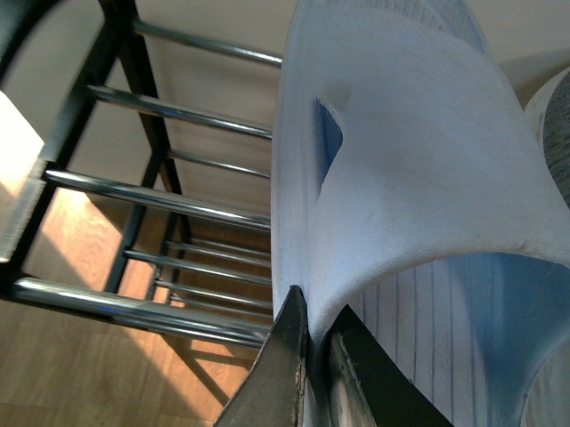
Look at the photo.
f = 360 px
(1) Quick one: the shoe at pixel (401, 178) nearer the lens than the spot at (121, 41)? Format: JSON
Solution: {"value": true}
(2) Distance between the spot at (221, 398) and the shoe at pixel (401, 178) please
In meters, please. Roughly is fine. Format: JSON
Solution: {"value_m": 0.67}
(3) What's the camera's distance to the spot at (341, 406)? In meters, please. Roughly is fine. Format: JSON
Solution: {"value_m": 0.07}
